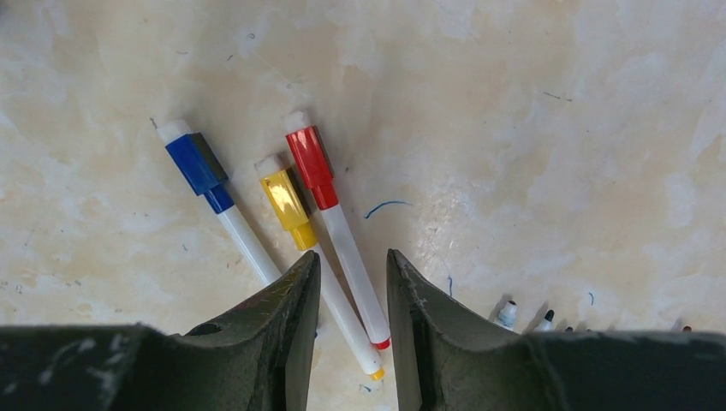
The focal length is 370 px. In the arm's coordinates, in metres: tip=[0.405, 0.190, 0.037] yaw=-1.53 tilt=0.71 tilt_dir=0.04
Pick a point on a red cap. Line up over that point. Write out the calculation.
Red cap: pixel (303, 140)
Spot straight below the gripper: (353, 251)
Gap right in the picture ≈ -0.019 m
Gap up in the picture ≈ 0.047 m
Picture right, in the arm's axes = (cos(yaw), sin(yaw)) = (cos(-1.53), sin(-1.53)) = (0.041, -0.999)
Picture up, in the arm's axes = (-sin(yaw), cos(yaw)) = (0.999, 0.041)
Move = gap right · picture right + gap up · picture up = -0.019 · (0.041, -0.999) + 0.047 · (0.999, 0.041) = (0.046, 0.021) m
Goal = tip + move = (0.405, 0.190) + (0.046, 0.021) = (0.451, 0.211) m
Distance to move = √(0.046² + 0.021²) = 0.051 m
Already lined up (within 0.02 m)? 0.051 ≥ 0.02, so no
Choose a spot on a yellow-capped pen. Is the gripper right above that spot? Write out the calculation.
Yellow-capped pen: pixel (270, 169)
Spot straight below the gripper: (353, 251)
Gap right in the picture ≈ -0.036 m
Gap up in the picture ≈ 0.035 m
Picture right, in the arm's axes = (cos(yaw), sin(yaw)) = (cos(-1.53), sin(-1.53)) = (0.041, -0.999)
Picture up, in the arm's axes = (-sin(yaw), cos(yaw)) = (0.999, 0.041)
Move = gap right · picture right + gap up · picture up = -0.036 · (0.041, -0.999) + 0.035 · (0.999, 0.041) = (0.033, 0.037) m
Goal = tip + move = (0.405, 0.190) + (0.033, 0.037) = (0.438, 0.227) m
Distance to move = √(0.033² + 0.037²) = 0.050 m
Lined up (within 0.02 m)? 0.050 ≥ 0.02, so no
